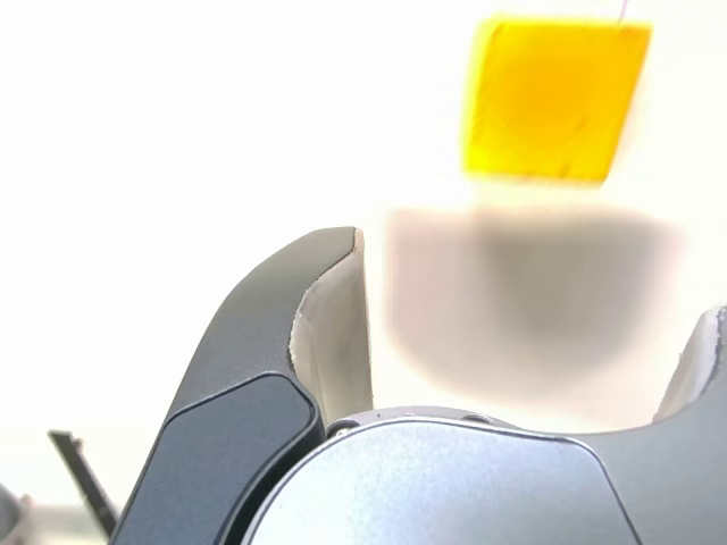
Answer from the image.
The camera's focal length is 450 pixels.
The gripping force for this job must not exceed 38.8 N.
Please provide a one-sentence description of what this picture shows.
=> The picture shows a grey robotic gripper above a bright white surface, with a yellow block lying ahead of it and a soft shadow between them.
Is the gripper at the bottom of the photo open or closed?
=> The gripper is open, with a wide gap between its two fingers.
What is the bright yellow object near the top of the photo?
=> It appears to be a yellow block or cube.
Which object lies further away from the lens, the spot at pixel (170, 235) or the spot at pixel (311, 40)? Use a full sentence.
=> Seen from the camera, of the spot at pixel (170, 235) and the spot at pixel (311, 40) the further one is the spot at pixel (170, 235).
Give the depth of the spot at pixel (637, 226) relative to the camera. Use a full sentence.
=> Relative to the camera, the spot at pixel (637, 226) sits at a depth of 16.6 cm.
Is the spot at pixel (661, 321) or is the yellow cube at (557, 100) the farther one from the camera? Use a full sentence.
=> Of the spot at pixel (661, 321) and the yellow cube at (557, 100), the one sitting further away is the spot at pixel (661, 321).
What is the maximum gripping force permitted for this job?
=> The maximum permitted gripping force is 38.8 N.
